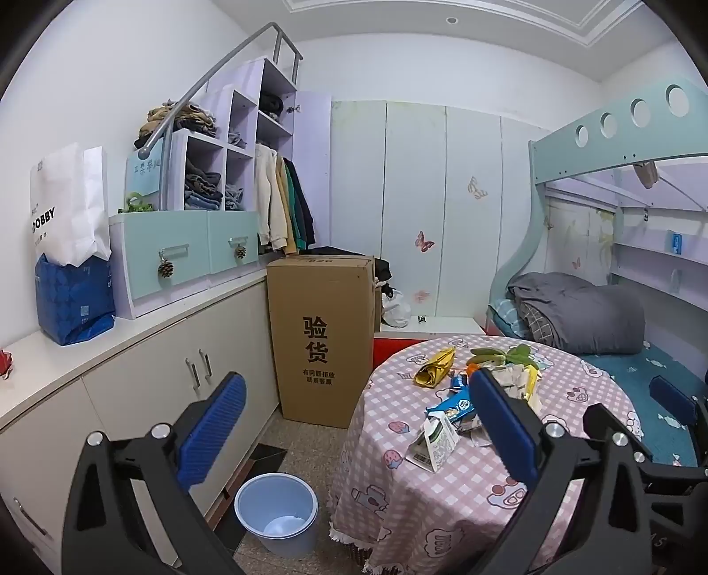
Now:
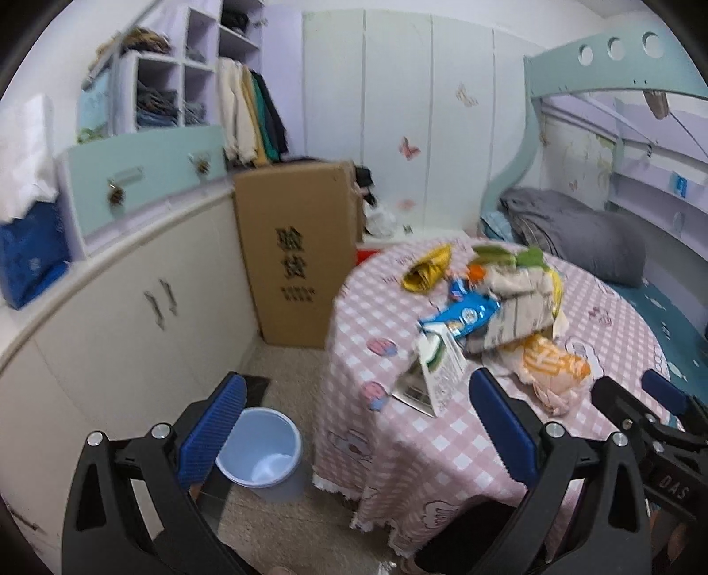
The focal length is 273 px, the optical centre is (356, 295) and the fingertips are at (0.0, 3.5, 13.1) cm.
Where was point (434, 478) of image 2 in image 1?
[432, 512]
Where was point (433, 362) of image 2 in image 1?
[433, 436]
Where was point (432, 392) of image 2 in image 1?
[432, 456]
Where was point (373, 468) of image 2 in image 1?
[388, 512]
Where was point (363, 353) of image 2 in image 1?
[385, 431]
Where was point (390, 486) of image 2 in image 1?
[400, 526]
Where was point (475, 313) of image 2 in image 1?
[468, 402]
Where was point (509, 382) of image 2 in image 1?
[490, 450]
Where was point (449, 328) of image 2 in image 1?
[447, 414]
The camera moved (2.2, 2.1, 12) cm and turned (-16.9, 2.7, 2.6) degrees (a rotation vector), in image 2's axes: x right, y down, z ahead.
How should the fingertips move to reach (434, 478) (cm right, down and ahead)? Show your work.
Match in image 1: (432, 512)
Lens distortion: too large to triangulate
Depth by eye ≈ 17.4 cm
Right of the camera ≈ 6.2 cm
Down from the camera ≈ 14.5 cm
From the fingertips = (right, down, depth) - fingertips = (6.2, 14.5, 17.4) - (0.0, 3.5, 13.1) = (6.2, 11.0, 4.3) cm
Would closing now pinch that exact spot? no
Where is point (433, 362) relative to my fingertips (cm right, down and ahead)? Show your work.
Match in image 1: (433, 436)
Lens distortion: too large to triangulate
Depth by eye ≈ 19.8 cm
Right of the camera ≈ 5.9 cm
Down from the camera ≈ 5.1 cm
From the fingertips = (right, down, depth) - fingertips = (5.9, 5.1, 19.8) - (0.0, 3.5, 13.1) = (5.9, 1.6, 6.7) cm
Would closing now pinch that exact spot? no
